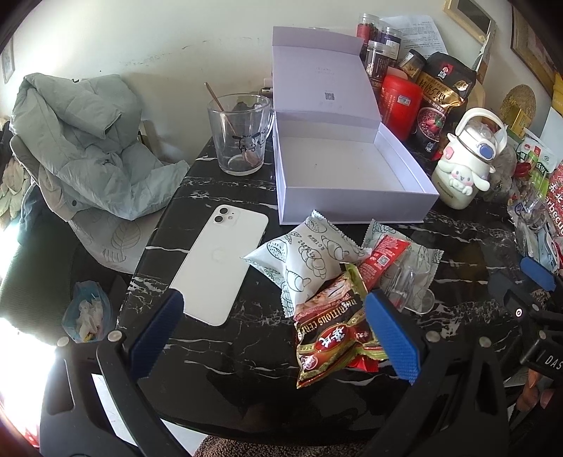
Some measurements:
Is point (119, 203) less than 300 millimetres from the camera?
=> no
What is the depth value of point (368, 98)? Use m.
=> 0.377 metres
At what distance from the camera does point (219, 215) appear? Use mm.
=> 266 millimetres
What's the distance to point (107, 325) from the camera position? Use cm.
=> 55.2 centimetres
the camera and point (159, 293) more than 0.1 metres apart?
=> yes
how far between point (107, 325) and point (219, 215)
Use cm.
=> 72.7 centimetres
